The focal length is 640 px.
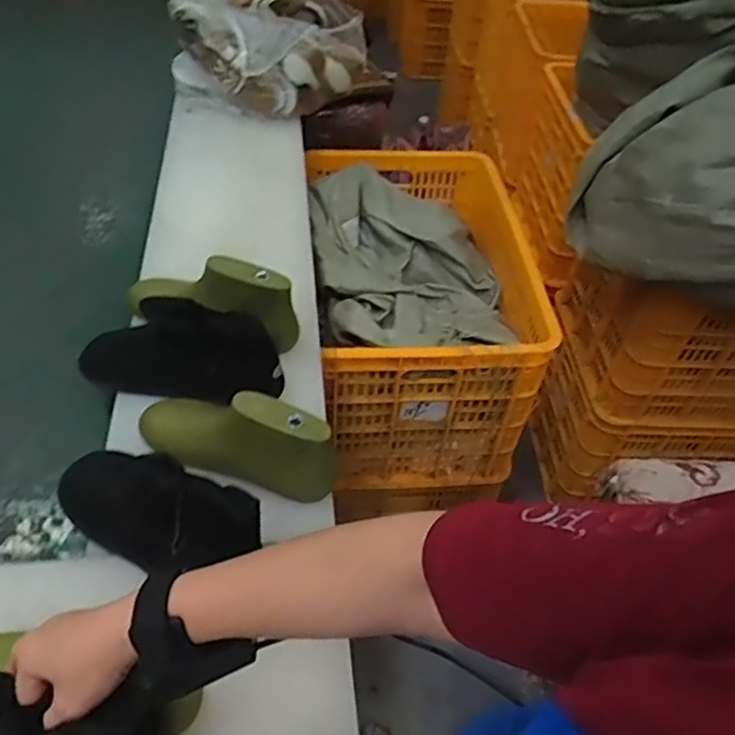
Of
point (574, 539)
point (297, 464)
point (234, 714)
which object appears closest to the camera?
point (574, 539)

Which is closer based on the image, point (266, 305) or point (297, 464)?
point (297, 464)

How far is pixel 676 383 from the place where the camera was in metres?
1.264

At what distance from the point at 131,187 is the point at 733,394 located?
118.8 cm

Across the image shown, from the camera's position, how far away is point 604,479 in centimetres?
99.3

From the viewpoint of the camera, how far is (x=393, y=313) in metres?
1.067

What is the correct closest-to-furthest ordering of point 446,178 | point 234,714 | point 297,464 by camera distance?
point 234,714 → point 297,464 → point 446,178

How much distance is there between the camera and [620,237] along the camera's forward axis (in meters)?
1.038

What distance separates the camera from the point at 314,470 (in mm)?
620

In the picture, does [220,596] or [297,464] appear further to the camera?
[297,464]

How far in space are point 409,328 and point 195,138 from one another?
0.495 meters

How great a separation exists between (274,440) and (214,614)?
233 mm

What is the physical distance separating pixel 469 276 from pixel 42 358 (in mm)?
794

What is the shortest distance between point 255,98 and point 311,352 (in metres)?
0.614

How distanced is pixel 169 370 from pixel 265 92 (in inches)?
27.03

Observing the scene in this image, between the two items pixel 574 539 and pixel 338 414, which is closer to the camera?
pixel 574 539

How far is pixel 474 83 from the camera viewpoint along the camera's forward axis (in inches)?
100.60

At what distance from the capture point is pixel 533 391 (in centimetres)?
108.7

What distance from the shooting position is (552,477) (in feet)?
5.246

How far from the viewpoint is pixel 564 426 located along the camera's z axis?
152.8 centimetres

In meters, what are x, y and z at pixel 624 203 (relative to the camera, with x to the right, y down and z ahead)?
(0.411, -0.262, 1.027)

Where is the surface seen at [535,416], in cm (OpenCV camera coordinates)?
(44.3, 13.0, 169.0)

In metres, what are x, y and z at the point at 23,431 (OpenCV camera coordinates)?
(-0.413, 0.077, 0.770)
